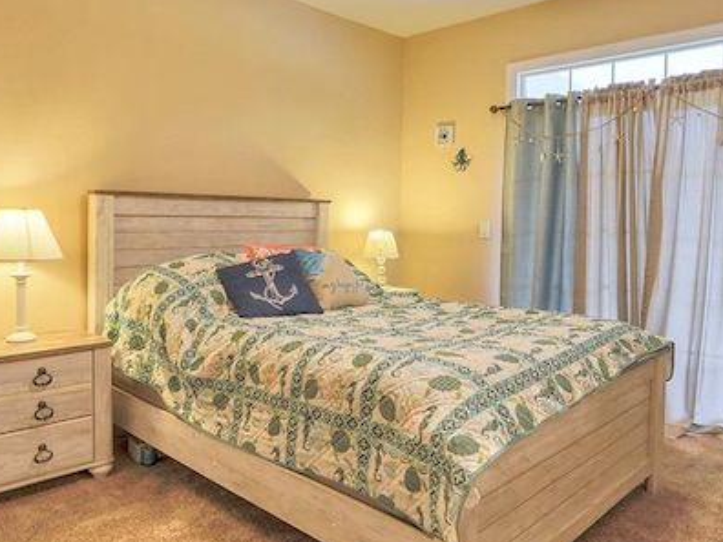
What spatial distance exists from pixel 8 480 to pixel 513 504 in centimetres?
203

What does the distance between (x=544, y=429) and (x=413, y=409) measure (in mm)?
522

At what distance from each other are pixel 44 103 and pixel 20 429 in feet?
5.04

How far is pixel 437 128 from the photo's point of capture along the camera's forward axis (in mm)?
4908

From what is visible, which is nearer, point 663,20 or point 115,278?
point 115,278

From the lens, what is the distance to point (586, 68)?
168 inches

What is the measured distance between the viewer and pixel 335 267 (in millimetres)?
3436

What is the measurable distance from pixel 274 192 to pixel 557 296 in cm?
191

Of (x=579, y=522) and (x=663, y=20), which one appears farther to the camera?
(x=663, y=20)

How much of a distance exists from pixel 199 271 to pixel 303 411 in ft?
4.14

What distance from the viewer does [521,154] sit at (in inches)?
172

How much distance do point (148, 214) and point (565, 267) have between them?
8.28 feet

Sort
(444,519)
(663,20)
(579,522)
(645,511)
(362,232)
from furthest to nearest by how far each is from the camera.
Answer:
(362,232), (663,20), (645,511), (579,522), (444,519)

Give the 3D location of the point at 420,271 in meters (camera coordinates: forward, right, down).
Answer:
(5.04, 0.45, 0.01)

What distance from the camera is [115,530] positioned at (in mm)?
2371

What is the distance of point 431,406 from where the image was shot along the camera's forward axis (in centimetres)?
175

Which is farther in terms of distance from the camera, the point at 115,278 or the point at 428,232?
the point at 428,232

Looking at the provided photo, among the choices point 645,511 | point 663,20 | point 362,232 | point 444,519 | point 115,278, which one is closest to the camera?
point 444,519

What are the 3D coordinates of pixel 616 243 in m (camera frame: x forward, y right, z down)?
(3.99, 1.50, -0.15)

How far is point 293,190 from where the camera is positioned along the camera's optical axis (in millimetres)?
4332

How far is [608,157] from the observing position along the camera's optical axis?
13.2ft

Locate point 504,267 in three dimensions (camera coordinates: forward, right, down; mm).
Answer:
(4436, 948, -14)

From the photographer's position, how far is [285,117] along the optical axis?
4254 millimetres
